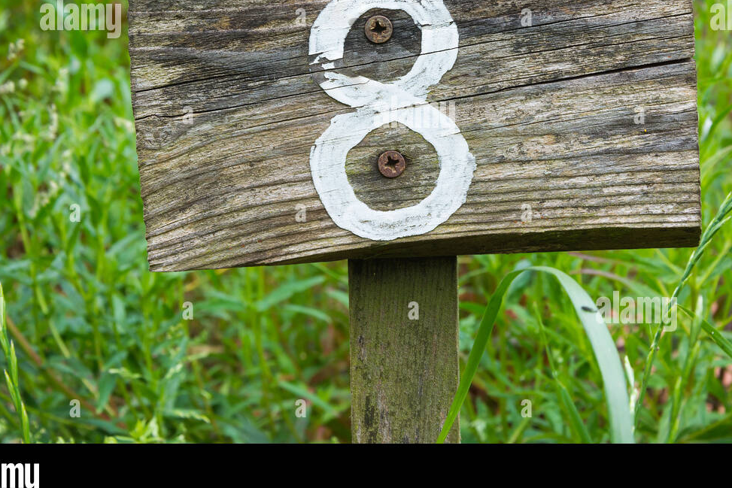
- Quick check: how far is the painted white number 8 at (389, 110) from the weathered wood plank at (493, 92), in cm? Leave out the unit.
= 3.7
